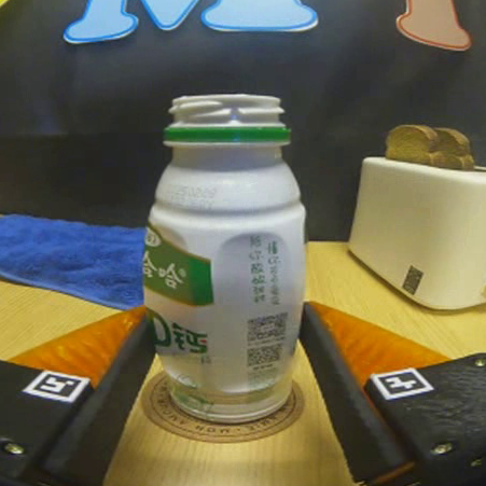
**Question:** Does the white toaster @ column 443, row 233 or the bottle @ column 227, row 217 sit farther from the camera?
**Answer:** white toaster

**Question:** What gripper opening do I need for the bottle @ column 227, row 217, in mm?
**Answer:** 54

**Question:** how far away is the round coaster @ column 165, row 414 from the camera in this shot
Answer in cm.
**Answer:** 13.3

